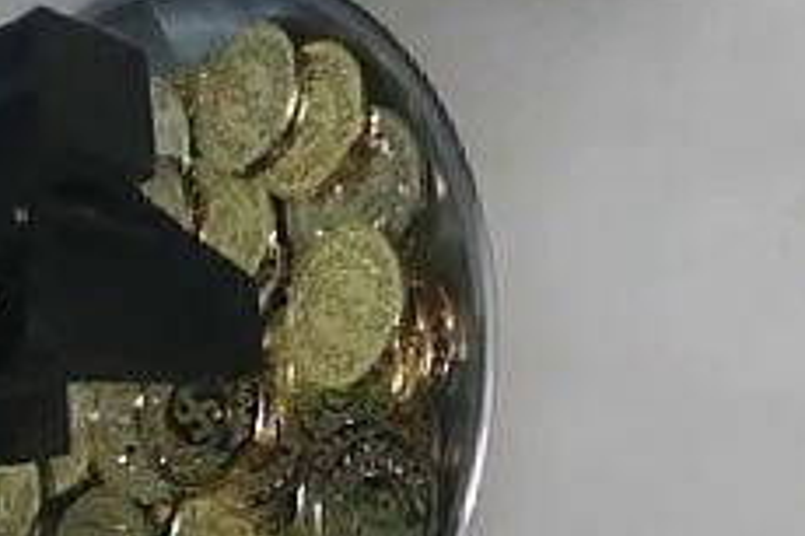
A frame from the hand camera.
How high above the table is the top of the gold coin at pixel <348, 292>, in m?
roughly 0.019 metres

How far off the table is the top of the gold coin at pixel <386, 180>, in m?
roughly 0.015 metres

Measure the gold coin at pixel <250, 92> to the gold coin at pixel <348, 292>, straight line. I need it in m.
roughly 0.064 metres

